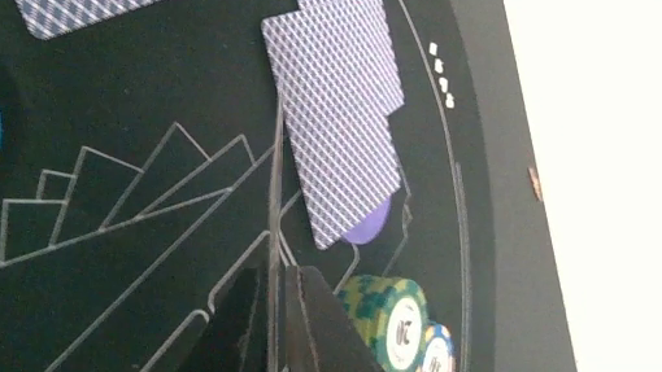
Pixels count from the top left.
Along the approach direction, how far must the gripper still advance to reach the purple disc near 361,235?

91 millimeters.

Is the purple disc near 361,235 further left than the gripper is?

No.

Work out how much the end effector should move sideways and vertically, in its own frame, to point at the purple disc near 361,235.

Right 34 millimeters, down 60 millimeters.

